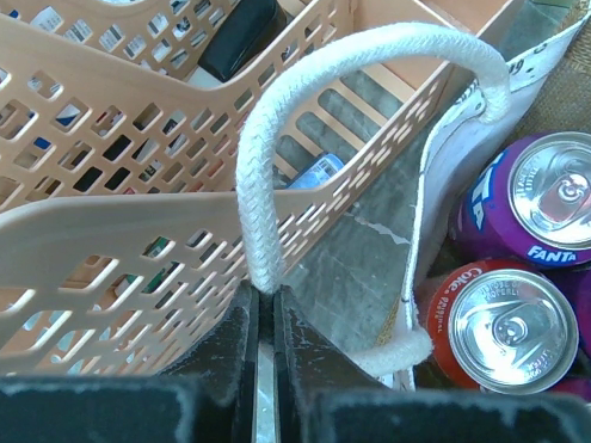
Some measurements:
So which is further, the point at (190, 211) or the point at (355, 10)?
The point at (355, 10).
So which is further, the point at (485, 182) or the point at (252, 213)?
The point at (485, 182).
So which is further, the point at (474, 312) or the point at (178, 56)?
The point at (178, 56).
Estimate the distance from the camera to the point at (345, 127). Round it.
34cm.
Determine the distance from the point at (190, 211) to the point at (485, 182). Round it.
16cm.
